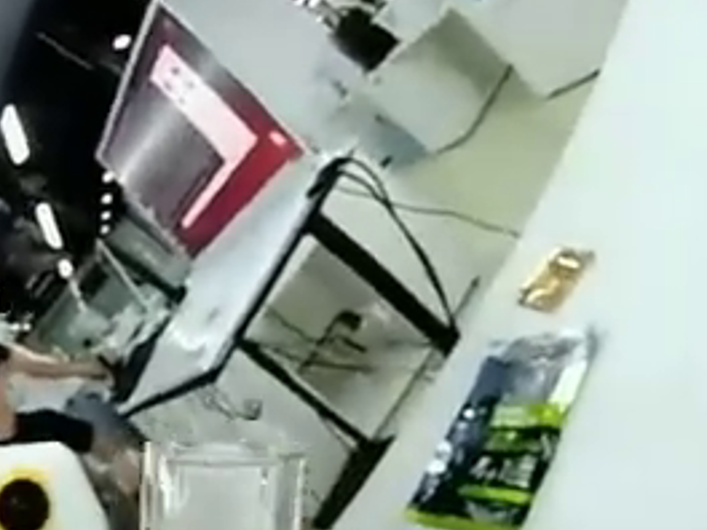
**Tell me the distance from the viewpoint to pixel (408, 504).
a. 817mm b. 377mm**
b. 377mm

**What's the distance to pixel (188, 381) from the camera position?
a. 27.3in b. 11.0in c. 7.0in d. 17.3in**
d. 17.3in

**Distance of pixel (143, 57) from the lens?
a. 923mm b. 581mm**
b. 581mm

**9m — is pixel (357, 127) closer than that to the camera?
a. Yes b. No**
a. Yes

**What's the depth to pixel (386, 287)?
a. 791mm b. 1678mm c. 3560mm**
a. 791mm

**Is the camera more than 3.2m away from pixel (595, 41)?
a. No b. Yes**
a. No

